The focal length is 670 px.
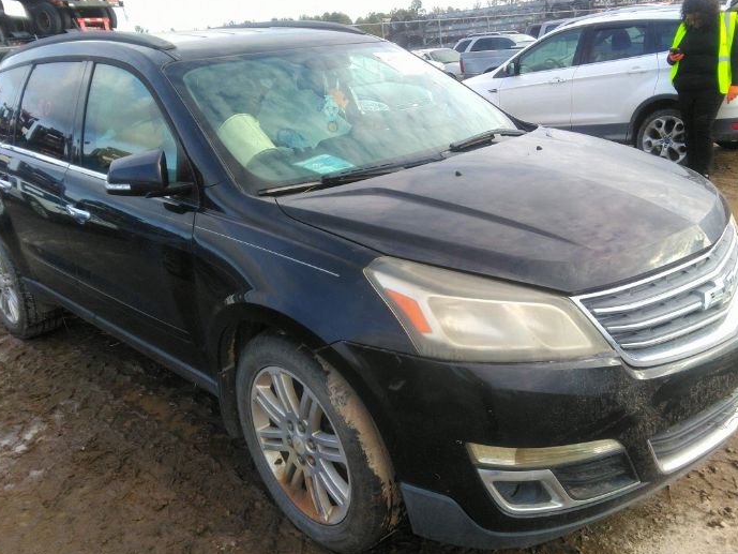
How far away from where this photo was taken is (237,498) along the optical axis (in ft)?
8.94

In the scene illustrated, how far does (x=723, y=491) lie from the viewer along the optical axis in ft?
8.14

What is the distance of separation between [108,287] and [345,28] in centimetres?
188

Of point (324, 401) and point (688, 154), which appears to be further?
point (688, 154)

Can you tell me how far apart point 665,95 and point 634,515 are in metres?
5.79

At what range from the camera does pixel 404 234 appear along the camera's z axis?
2104 mm

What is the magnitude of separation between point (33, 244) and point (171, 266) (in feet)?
5.23

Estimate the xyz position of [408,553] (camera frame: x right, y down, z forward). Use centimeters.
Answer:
(14, 97, 236)

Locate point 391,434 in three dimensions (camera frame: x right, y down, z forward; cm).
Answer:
(7, 46, 198)

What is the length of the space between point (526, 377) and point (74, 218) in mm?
2455

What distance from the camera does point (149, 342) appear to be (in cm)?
317

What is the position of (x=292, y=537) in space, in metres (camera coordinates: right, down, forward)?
(-0.28, 0.96, 2.50)

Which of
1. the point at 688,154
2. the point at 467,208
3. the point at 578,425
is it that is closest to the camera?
the point at 578,425

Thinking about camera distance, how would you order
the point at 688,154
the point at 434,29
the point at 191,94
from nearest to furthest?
the point at 191,94 → the point at 688,154 → the point at 434,29

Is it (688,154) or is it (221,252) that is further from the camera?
(688,154)

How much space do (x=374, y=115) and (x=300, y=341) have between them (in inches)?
50.6

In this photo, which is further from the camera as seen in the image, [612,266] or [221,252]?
[221,252]

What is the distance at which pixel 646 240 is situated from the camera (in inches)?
81.6

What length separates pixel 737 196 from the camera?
641 centimetres

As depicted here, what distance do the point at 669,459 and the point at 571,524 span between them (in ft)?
1.21

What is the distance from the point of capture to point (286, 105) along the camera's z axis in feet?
9.50

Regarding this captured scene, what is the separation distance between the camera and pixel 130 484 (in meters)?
2.89

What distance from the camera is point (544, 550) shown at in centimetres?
231
